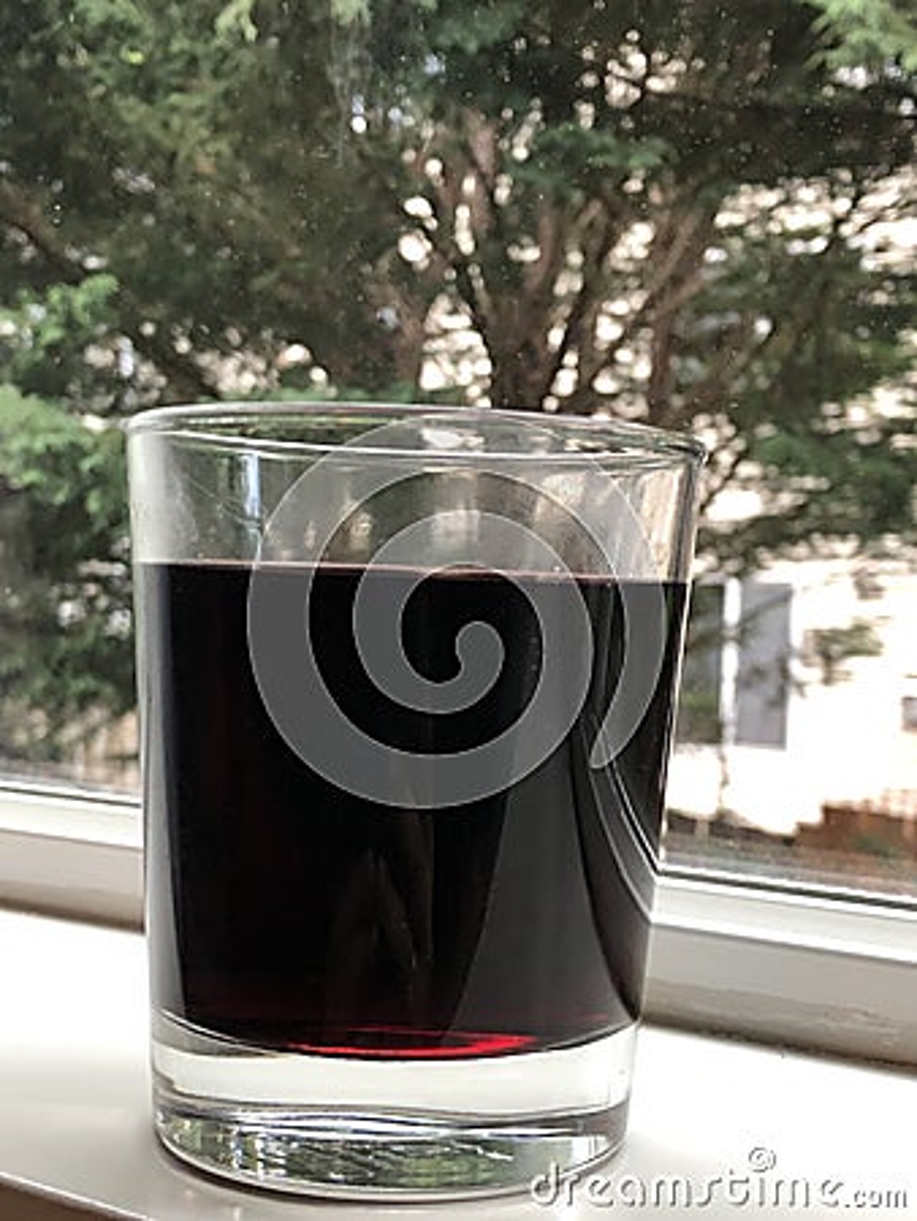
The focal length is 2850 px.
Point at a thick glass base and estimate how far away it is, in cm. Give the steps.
Location: (392, 1116)
Endpoints: (158, 1116), (625, 1121)
Apparent size = √((625 - 158)² + (1121 - 1116)²) = 467 px
Real size ≈ 6.4 cm
Depth = focal length × real size / apparent size = 2850 × 6.4 / 467 = 39.1 cm
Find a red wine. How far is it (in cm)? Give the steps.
Location: (373, 872)
Endpoints: (150, 763), (649, 894)
Apparent size = √((649 - 150)² + (894 - 763)²) = 516 px
Real size ≈ 7.1 cm
Depth = focal length × real size / apparent size = 2850 × 7.1 / 516 = 39.2 cm
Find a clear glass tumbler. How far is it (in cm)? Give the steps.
Location: (402, 785)
Endpoints: (386, 1197), (419, 411)
Apparent size = √((419 - 386)² + (1197 - 411)²) = 787 px
Real size ≈ 10.9 cm
Depth = focal length × real size / apparent size = 2850 × 10.9 / 787 = 39.5 cm
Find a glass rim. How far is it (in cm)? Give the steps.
Location: (392, 411)
Endpoints: (126, 421), (706, 449)
Apparent size = √((706 - 126)² + (449 - 421)²) = 581 px
Real size ≈ 8.3 cm
Depth = focal length × real size / apparent size = 2850 × 8.3 / 581 = 40.7 cm
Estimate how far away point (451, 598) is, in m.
0.388
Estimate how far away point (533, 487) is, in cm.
39.9
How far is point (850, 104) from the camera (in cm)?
48.1
